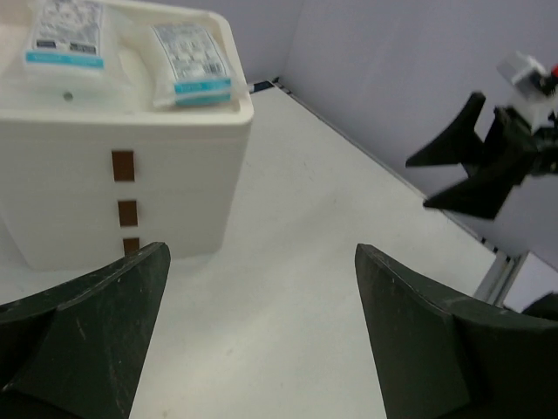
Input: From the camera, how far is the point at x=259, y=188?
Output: 0.654 meters
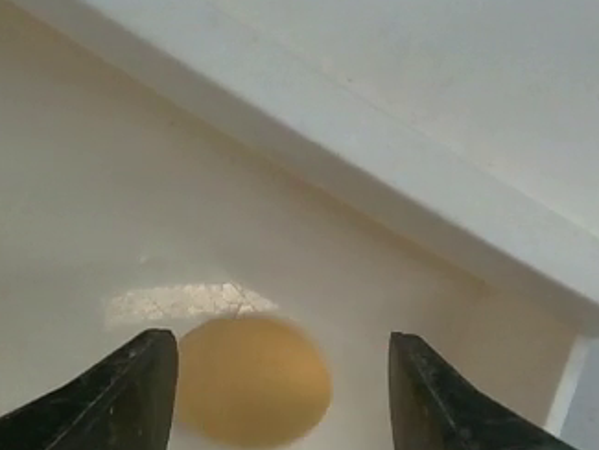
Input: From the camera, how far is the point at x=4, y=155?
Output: 0.225 meters
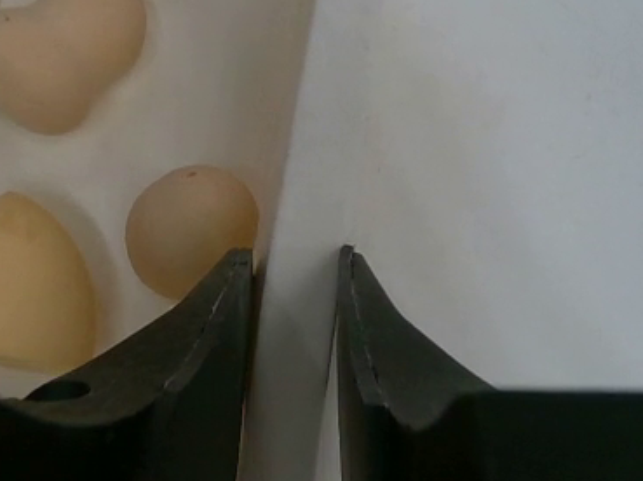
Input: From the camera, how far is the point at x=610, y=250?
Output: 0.240 meters
